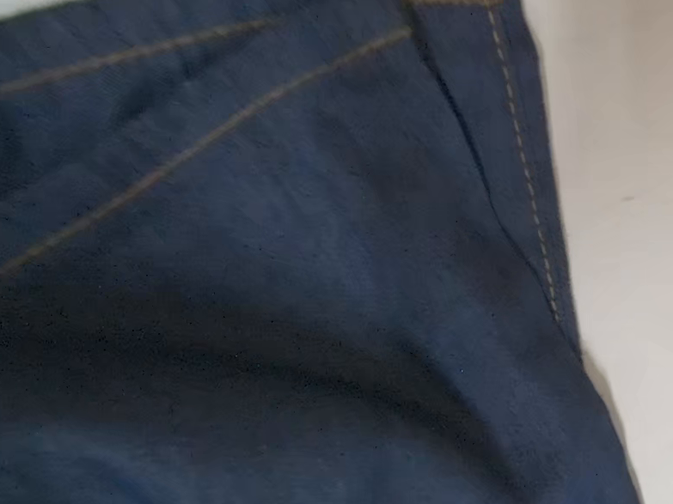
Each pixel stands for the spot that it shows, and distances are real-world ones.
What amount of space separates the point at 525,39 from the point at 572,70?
0.054 ft

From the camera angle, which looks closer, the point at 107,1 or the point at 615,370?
the point at 107,1

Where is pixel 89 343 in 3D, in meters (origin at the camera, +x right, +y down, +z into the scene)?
(-0.060, 0.022, 0.169)

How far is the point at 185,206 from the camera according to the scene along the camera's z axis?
16.2cm

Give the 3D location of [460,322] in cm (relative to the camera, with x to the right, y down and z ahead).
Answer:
(3.8, 2.0, 17.0)

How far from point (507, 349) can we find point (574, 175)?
0.179ft

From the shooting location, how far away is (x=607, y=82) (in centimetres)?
15.7

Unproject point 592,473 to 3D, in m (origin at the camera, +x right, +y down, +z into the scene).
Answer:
(0.088, 0.072, 0.182)

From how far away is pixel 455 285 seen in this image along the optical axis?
0.551 feet

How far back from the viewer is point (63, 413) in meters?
0.161

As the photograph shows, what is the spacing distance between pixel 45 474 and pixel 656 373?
18.1 cm

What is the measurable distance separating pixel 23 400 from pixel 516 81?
146 mm

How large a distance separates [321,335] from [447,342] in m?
0.037

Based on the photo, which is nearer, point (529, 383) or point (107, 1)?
point (107, 1)

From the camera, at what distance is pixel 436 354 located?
0.172 metres

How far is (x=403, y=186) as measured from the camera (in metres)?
0.162

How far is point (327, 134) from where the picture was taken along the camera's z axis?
0.521ft

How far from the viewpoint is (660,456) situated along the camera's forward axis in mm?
183

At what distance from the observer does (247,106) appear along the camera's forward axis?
15.7cm

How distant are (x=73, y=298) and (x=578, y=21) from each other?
151mm
